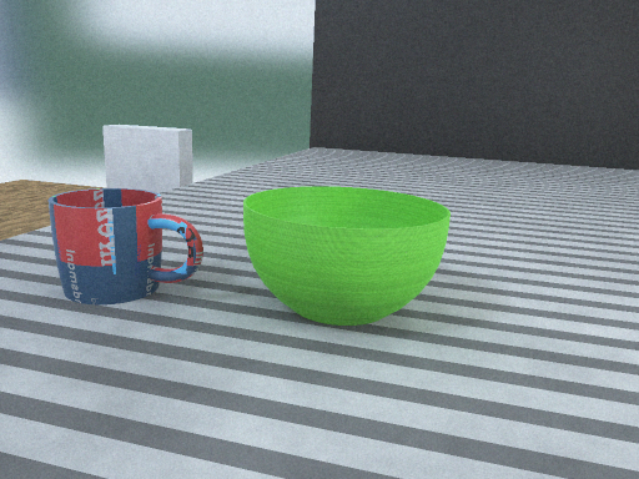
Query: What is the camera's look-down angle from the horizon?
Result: 15°.
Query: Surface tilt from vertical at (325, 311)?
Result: 41°.
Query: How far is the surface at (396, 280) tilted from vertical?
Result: 16°.
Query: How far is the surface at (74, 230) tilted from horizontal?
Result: 89°.
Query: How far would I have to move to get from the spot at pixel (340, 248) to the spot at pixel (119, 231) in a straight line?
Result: 152mm.
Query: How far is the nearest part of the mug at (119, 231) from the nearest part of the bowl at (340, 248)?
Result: 30mm.
